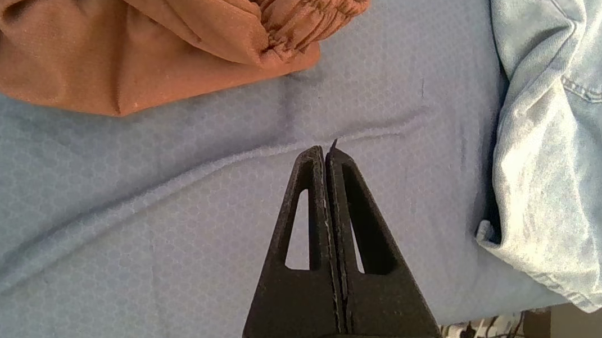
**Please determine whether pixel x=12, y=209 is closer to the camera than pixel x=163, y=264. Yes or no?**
yes

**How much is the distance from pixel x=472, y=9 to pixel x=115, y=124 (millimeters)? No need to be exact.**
344mm

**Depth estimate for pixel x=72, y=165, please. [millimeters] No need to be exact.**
209mm

